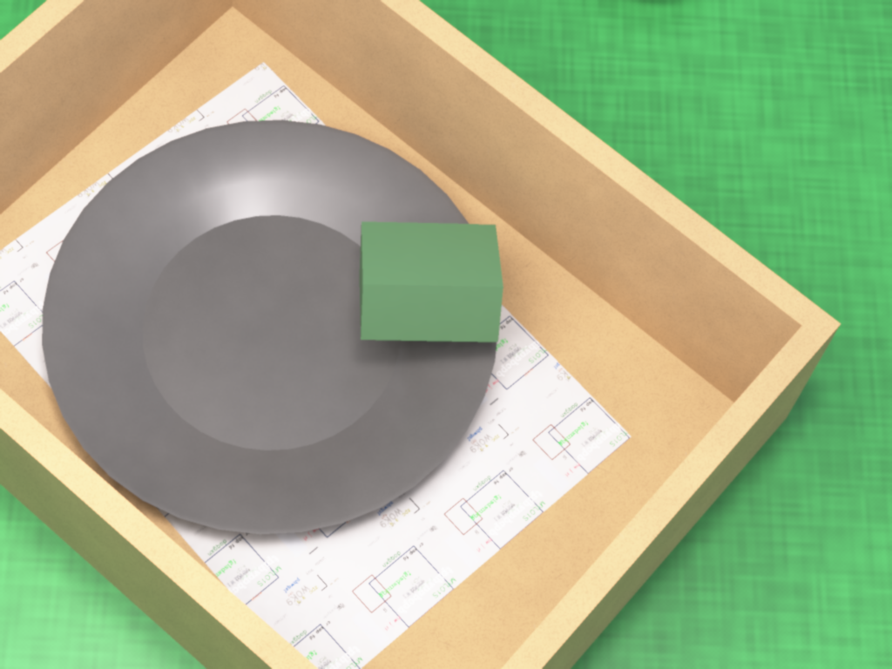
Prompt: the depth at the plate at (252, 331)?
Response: Depth: 1051 mm.

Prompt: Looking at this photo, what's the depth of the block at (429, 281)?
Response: The camera is 990 mm from the block at (429, 281).

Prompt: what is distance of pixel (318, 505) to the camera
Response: Roughly 1000 mm.

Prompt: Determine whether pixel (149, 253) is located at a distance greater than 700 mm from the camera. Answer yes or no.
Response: yes

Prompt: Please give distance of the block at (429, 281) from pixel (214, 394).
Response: It's about 133 mm.

